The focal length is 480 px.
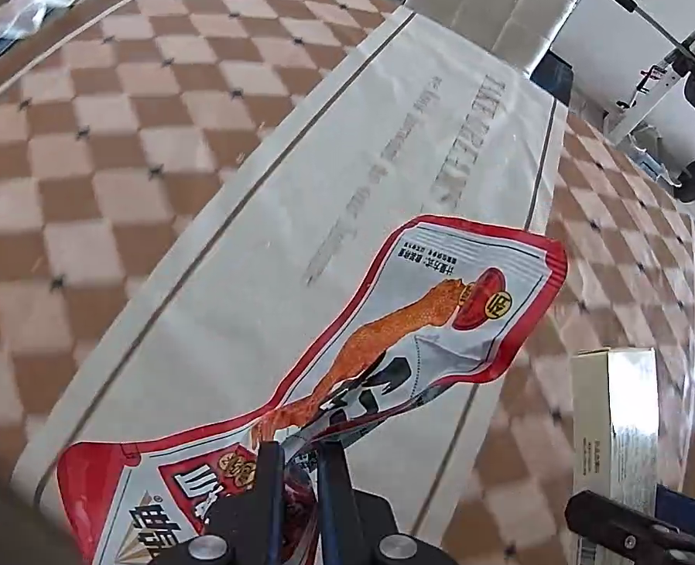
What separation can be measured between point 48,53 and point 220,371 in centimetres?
39.2

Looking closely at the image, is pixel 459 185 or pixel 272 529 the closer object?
pixel 272 529

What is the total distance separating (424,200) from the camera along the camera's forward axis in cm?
42.6

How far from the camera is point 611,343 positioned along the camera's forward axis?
16.84 inches

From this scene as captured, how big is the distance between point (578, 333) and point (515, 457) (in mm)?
146

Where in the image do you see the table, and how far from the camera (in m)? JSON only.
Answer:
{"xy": [62, 130], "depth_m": 0.353}

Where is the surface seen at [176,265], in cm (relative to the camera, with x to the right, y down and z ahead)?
(-12.3, -1.4, 33.0)

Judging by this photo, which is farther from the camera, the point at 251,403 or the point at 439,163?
the point at 439,163

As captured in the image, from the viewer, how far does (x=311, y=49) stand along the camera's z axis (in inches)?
19.09

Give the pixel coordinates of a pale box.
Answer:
[615,424]

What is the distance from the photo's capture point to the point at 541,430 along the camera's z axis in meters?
0.360

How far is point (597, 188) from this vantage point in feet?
1.749

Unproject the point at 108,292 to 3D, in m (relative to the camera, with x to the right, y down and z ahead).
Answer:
(-0.167, 0.004, 0.305)

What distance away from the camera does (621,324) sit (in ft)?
1.456

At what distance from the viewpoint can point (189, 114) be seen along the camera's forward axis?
1.296ft

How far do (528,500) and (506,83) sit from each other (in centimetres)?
50.0

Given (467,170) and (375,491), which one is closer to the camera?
(375,491)

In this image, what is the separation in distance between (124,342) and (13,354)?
0.273 ft

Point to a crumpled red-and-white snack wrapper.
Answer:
(371, 362)

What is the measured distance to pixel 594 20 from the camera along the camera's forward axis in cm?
180.8
